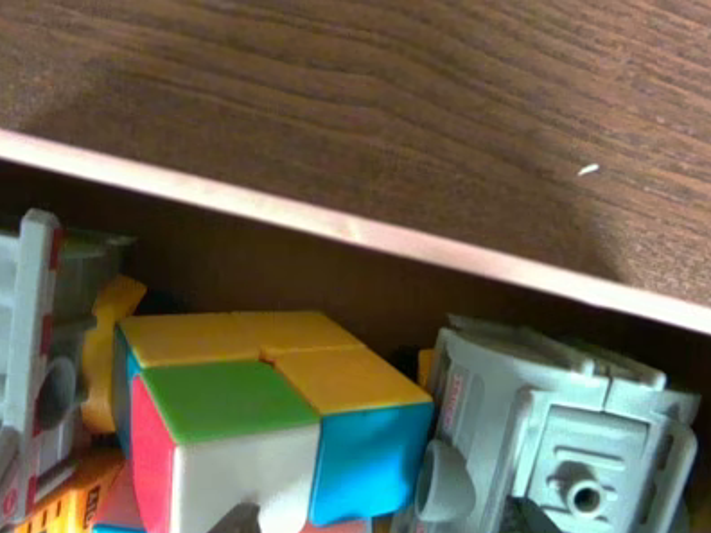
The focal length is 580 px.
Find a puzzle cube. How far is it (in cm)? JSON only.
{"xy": [223, 438], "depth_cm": 11.1}
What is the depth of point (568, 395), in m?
0.110
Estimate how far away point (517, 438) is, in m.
0.110
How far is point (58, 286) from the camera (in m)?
0.118
